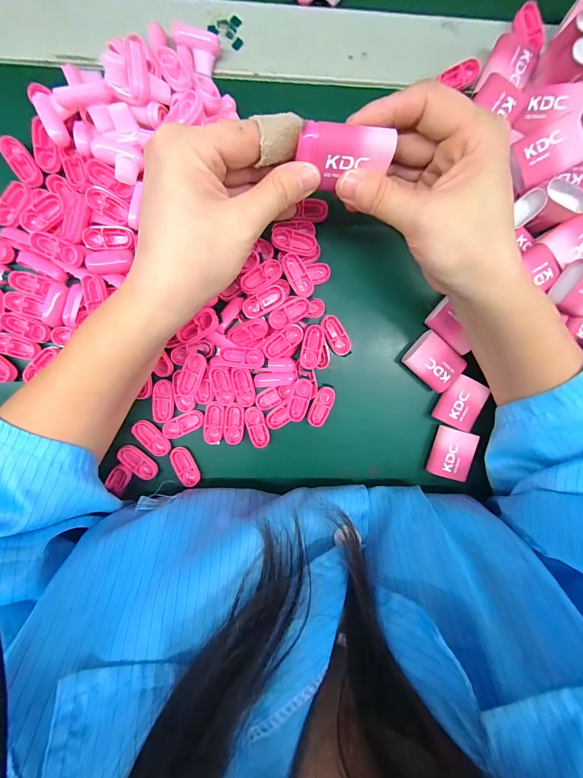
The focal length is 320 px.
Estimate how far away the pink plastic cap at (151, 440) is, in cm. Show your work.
Edges: (135, 422), (167, 454)
True size ≈ 3.6 cm
Size in the image = √((167 - 135)² + (454 - 422)²) = 45 px
Distance = focal length · true size / size in the image = 320 · 3.6 / 45 = 25.6 cm
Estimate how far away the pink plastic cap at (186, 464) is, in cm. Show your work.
Edges: (175, 447), (194, 487)
True size ≈ 3.6 cm
Size in the image = √((194 - 175)² + (487 - 447)²) = 44 px
Distance = focal length · true size / size in the image = 320 · 3.6 / 44 = 26.2 cm
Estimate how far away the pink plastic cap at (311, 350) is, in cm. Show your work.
Edges: (316, 324), (308, 370)
True size ≈ 3.6 cm
Size in the image = √((316 - 308)² + (370 - 324)²) = 47 px
Distance = focal length · true size / size in the image = 320 · 3.6 / 47 = 24.5 cm
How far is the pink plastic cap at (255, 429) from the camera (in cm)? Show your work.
Edges: (250, 407), (263, 448)
True size ≈ 3.5 cm
Size in the image = √((263 - 250)² + (448 - 407)²) = 43 px
Distance = focal length · true size / size in the image = 320 · 3.5 / 43 = 26.0 cm
